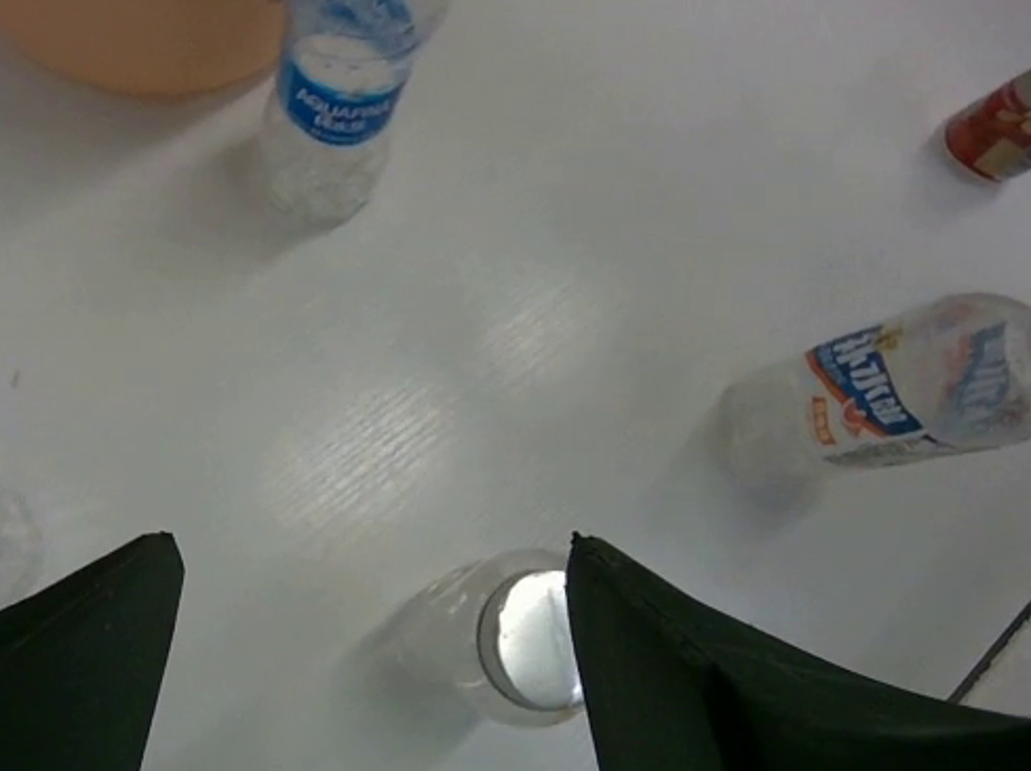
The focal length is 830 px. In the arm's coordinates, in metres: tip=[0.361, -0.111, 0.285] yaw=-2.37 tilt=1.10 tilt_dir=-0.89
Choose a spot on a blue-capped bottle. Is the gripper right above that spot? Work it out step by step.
Blue-capped bottle: at (363, 5)
Where the gripper would land: (295, 608)
Offset right in the image ~ 0.013 m
Offset up in the image ~ 0.209 m
Image right, in the arm's axes = (cos(yaw), sin(yaw)) = (cos(-2.37), sin(-2.37)) = (-0.717, -0.697)
Image up, in the arm's axes = (-sin(yaw), cos(yaw)) = (0.697, -0.717)
Move = offset right * image right + offset up * image up = 0.013 * (-0.717, -0.697) + 0.209 * (0.697, -0.717) = (0.136, -0.159) m
Goal = tip + move = (0.361, -0.111) + (0.136, -0.159) = (0.497, -0.270) m
Length of the move = sqrt(0.136**2 + (-0.159)**2) = 0.209 m
Lined up (within 0.02 m)? 0.209 >= 0.02, so no
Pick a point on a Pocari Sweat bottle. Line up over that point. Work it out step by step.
Pocari Sweat bottle: at (964, 373)
Where the gripper would land: (295, 608)
Offset right in the image ~ 0.267 m
Offset up in the image ~ 0.090 m
Image right, in the arm's axes = (cos(yaw), sin(yaw)) = (cos(-2.37), sin(-2.37)) = (-0.717, -0.697)
Image up, in the arm's axes = (-sin(yaw), cos(yaw)) = (0.697, -0.717)
Move = offset right * image right + offset up * image up = 0.267 * (-0.717, -0.697) + 0.090 * (0.697, -0.717) = (-0.129, -0.251) m
Goal = tip + move = (0.361, -0.111) + (-0.129, -0.251) = (0.232, -0.362) m
Length of the move = sqrt((-0.129)**2 + (-0.251)**2) = 0.282 m
Already lined up (within 0.02 m)? 0.282 >= 0.02, so no
